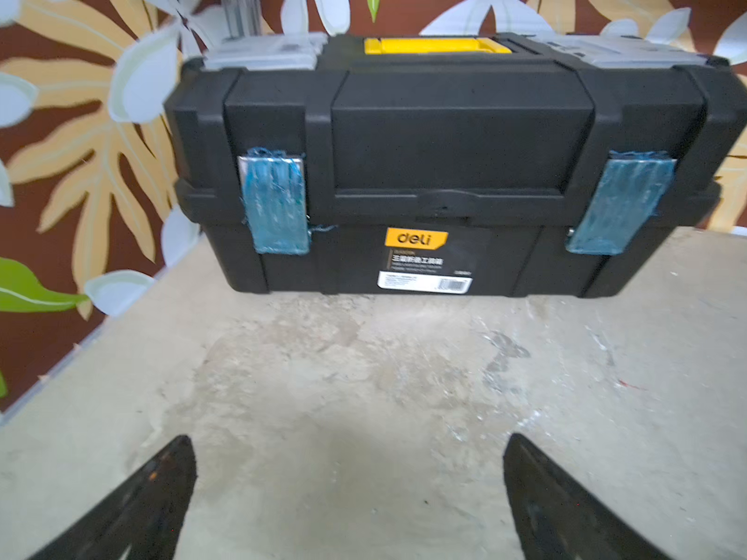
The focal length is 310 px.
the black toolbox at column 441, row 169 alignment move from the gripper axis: right: 2.5 in; up: 2.0 in
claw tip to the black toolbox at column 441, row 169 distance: 7.4 in
